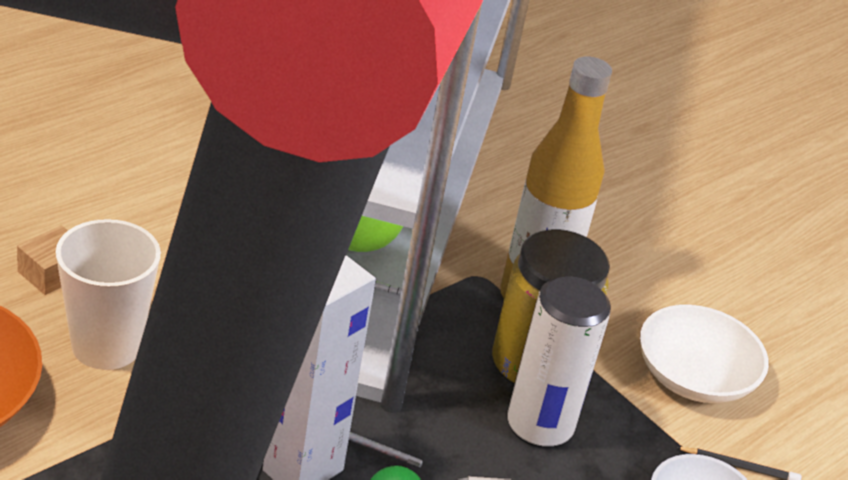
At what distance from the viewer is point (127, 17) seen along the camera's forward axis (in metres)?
0.60

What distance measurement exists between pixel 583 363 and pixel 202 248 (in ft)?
1.65

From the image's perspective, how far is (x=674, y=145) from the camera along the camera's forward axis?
151.6cm

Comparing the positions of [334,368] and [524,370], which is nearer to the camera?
[334,368]

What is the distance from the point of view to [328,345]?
1.00 meters

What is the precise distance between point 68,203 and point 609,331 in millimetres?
476

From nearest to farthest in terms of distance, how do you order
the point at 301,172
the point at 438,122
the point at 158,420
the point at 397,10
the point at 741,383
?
1. the point at 397,10
2. the point at 301,172
3. the point at 158,420
4. the point at 438,122
5. the point at 741,383

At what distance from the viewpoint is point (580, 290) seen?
1108mm

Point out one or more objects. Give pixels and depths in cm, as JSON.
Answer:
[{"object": "cup", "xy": [107, 307], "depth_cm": 111.1}, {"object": "bowl", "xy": [703, 353], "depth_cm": 127.4}]

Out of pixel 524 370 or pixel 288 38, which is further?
pixel 524 370

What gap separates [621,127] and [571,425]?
1.494ft

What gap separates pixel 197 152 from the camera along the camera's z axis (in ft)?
2.16

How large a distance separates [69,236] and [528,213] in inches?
14.30

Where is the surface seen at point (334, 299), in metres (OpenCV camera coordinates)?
(-0.058, 0.038, 0.978)

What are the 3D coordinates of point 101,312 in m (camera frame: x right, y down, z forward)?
(-0.236, 0.053, 1.115)

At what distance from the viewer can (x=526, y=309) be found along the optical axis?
1.17 m

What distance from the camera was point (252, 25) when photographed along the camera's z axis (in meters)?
0.56

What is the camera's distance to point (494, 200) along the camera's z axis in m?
1.40
